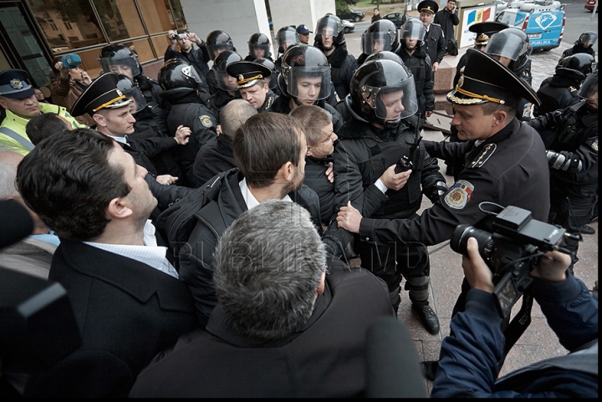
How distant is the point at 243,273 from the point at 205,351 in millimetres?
274

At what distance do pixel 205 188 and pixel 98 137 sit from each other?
0.64 metres

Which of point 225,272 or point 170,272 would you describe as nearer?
point 225,272

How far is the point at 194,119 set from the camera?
3.25 meters

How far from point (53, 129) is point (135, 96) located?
42.3 inches

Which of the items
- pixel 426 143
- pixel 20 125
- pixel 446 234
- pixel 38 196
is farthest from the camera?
pixel 20 125

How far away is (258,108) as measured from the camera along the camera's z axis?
368 cm

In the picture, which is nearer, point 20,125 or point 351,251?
point 351,251

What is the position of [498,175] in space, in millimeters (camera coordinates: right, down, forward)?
(1055, -138, 1601)

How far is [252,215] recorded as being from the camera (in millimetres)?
1010

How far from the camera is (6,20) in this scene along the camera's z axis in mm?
6027

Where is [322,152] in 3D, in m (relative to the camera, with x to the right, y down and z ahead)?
(0.15, -0.35, 2.18)

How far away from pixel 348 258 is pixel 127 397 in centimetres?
146

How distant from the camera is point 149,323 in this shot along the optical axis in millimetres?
1168

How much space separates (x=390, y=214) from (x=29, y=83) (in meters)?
4.26

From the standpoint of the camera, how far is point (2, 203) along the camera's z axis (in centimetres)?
80

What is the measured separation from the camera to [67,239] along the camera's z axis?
3.98 ft

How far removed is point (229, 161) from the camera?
238 centimetres

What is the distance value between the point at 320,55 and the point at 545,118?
2.64 m

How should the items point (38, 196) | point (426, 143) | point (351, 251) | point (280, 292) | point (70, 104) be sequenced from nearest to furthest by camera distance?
point (280, 292) < point (38, 196) < point (351, 251) < point (426, 143) < point (70, 104)

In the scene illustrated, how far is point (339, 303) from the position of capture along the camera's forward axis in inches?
40.2

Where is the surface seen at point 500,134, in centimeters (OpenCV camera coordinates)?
(115, -38, 172)

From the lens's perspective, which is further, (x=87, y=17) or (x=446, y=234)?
(x=87, y=17)
